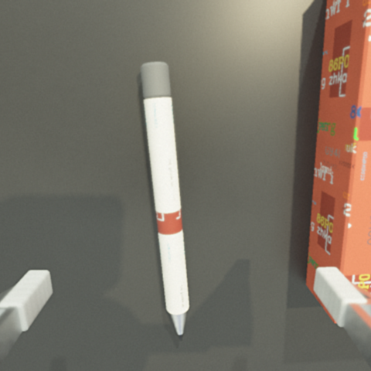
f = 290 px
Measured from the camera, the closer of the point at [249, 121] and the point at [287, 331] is the point at [249, 121].
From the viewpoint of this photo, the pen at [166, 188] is 11.2 centimeters away.
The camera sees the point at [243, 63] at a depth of 11.0 centimeters.
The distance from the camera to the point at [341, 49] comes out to 9.7 centimeters.
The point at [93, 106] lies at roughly 11.3 centimeters from the camera.
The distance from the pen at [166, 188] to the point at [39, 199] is 5.6 centimeters.
